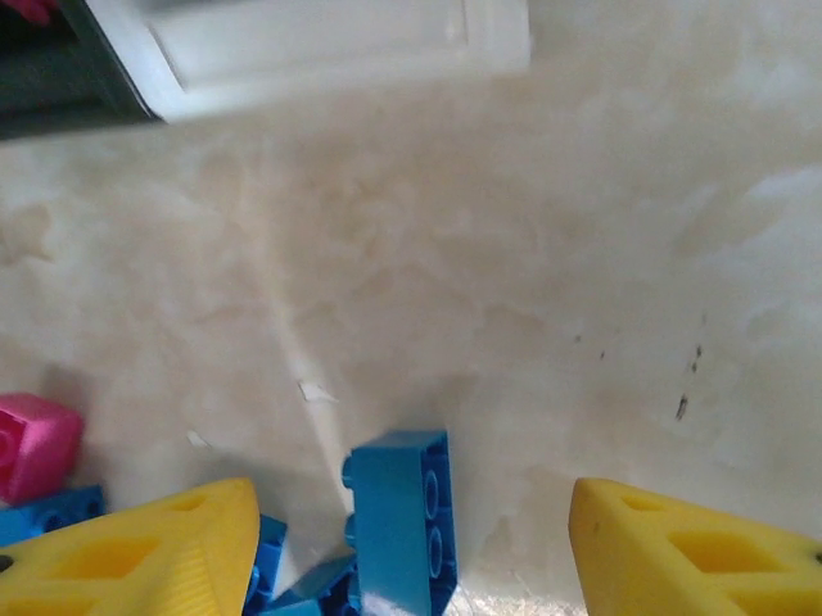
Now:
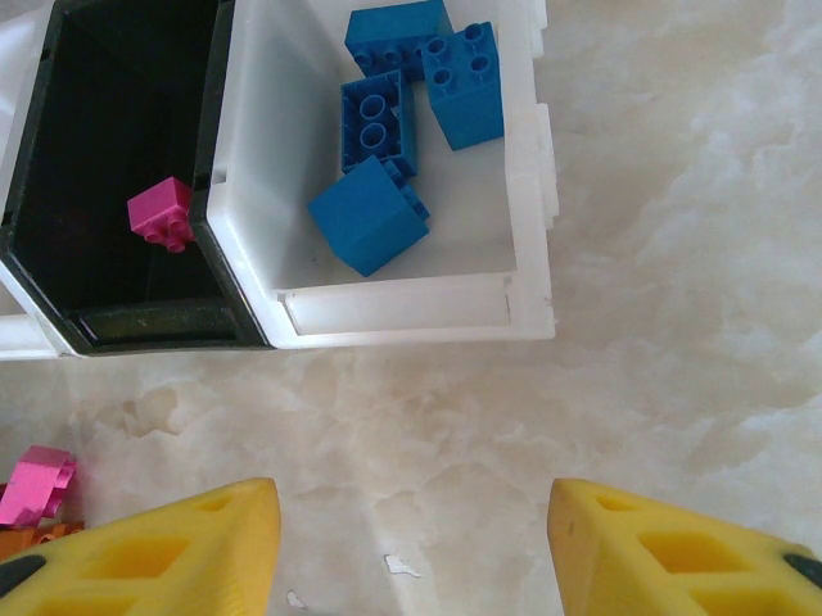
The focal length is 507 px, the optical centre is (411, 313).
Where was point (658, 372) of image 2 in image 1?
[647, 133]
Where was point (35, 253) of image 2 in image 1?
out of view
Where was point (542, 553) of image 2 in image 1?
[489, 367]
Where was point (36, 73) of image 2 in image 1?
out of view
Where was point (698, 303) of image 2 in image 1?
[707, 36]
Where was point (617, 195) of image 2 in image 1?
out of view
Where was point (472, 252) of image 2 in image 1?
out of view
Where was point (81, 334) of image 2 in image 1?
out of view
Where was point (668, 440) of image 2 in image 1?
[654, 219]
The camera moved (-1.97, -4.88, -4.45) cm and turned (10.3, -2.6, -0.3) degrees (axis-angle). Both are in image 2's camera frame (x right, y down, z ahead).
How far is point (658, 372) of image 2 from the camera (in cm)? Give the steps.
Match in image 1: (647, 133)
Lens distortion: small
Corrected for the turn = (647, 133) rotated by (-10.3, 2.6, 0.3) degrees = (665, 229)
Shift in y = 229 - 372 = -143 px
Pixels from centre = 229 - 313 = -84 px
Depth = (focal length * move down - pixels from centre * move ahead) / shift = (507 * (-4.88) - (-84) * (-4.45)) / (-143) = (-2474.16 - 373.8) / (-143) = -2847.96 / (-143) = 19.9 cm
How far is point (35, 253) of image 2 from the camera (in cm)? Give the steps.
Match in image 1: out of view, so can't triangulate
Depth by eye: about 23.5 cm
